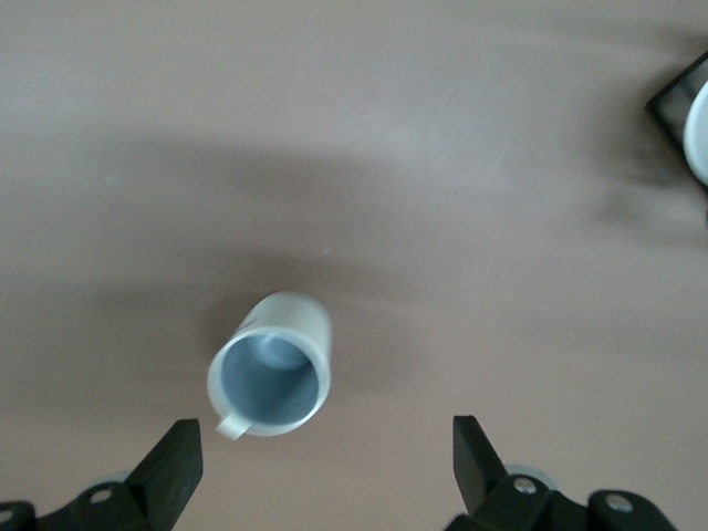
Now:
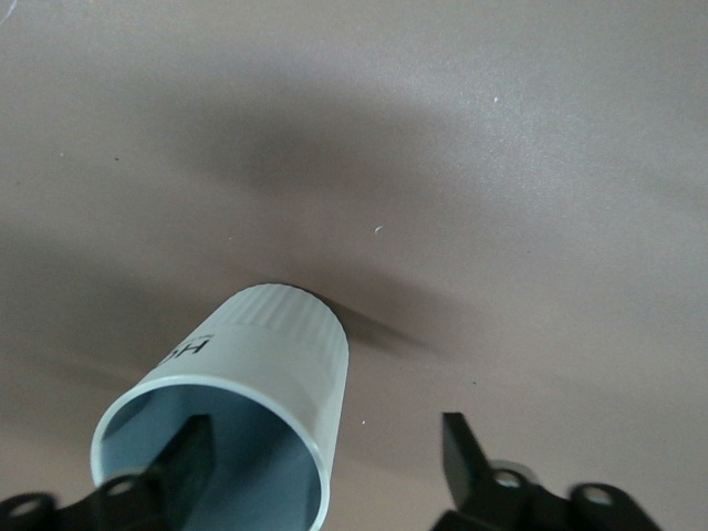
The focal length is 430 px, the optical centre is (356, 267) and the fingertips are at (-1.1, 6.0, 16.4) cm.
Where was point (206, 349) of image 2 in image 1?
[258, 320]
